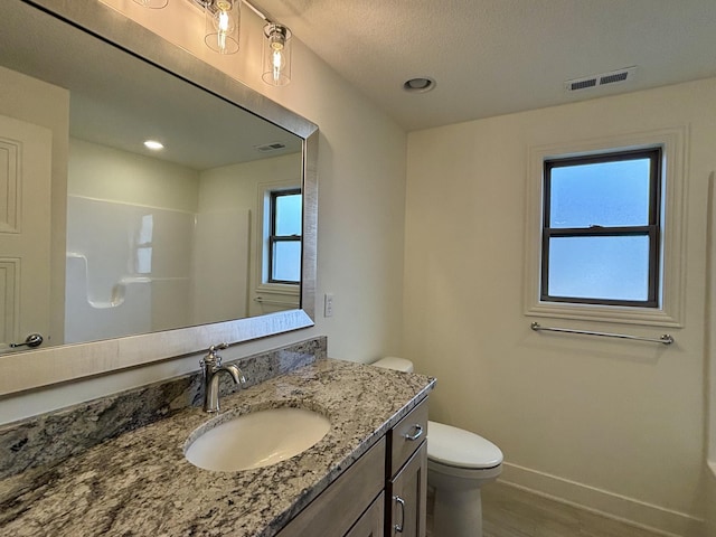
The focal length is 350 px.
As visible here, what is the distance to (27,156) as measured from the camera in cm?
77

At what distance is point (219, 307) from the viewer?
3.96 ft

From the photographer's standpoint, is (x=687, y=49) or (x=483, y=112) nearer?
(x=687, y=49)

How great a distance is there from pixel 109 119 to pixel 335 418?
103cm

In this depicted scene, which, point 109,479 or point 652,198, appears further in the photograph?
point 652,198

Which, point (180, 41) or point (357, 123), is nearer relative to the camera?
point (180, 41)

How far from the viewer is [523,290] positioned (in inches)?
84.2

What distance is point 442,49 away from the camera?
1.55 metres

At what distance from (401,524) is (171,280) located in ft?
3.56

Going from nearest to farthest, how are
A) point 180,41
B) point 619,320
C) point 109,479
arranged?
1. point 109,479
2. point 180,41
3. point 619,320

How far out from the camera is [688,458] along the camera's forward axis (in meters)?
1.75

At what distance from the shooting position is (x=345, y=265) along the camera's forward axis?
1.85m

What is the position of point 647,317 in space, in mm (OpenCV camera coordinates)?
(1534, 258, 1834)

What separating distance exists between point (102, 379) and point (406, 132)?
2.28 meters

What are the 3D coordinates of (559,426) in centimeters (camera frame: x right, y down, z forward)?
(120, 94, 205)

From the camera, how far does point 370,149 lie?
6.72 feet

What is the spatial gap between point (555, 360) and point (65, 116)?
243 centimetres

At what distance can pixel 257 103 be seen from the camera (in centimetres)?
129

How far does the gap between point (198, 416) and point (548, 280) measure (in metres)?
2.07

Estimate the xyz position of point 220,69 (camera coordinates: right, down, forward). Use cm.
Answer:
(-47, -67, 117)

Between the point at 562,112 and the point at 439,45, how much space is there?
3.30 feet

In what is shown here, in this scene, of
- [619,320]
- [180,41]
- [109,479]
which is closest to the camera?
[109,479]

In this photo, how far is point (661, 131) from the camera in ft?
5.93
